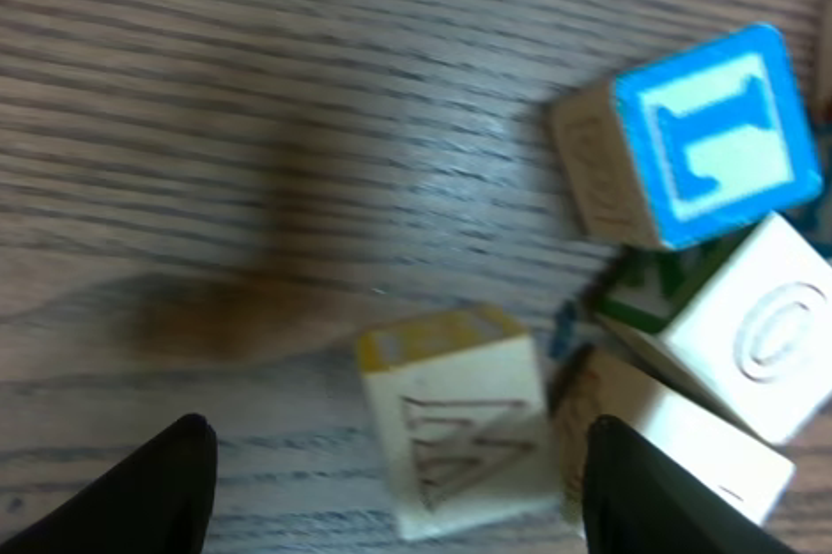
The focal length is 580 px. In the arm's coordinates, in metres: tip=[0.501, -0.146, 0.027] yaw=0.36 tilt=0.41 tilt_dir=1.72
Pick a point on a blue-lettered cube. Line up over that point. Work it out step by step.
Blue-lettered cube: pixel (682, 138)
Going straight down, the gripper lands at: (386, 449)
Offset right in the picture ≈ 0.047 m
Offset up in the picture ≈ 0.052 m
Picture right, in the arm's axes = (cos(yaw), sin(yaw)) = (cos(0.36), sin(0.36)) = (0.936, 0.352)
Picture up, in the arm's axes = (-sin(yaw), cos(yaw)) = (-0.352, 0.936)
Move = offset right × picture right + offset up × picture up = 0.047 × (0.936, 0.352) + 0.052 × (-0.352, 0.936) = (0.026, 0.065) m
Target = tip + move = (0.501, -0.146) + (0.026, 0.065) = (0.527, -0.081) m
Distance to move = √(0.026² + 0.065²) = 0.070 m
Lined up before moving (within 0.02 m)? 0.070 ≥ 0.02, so no
